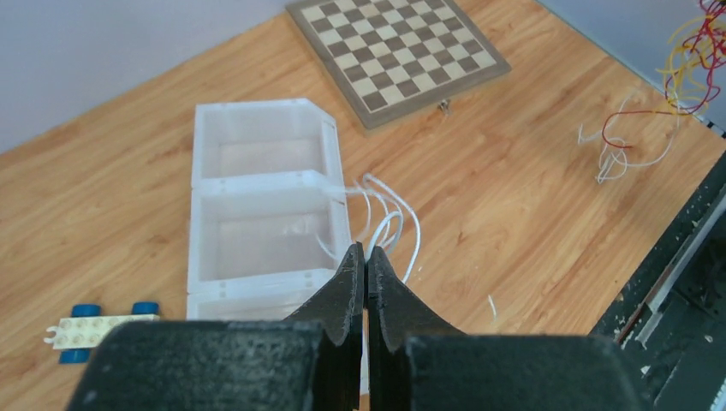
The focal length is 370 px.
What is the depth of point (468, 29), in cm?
65.6
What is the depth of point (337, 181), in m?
0.489
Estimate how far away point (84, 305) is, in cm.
41.2
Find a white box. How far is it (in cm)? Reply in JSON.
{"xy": [258, 137], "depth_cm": 53.4}
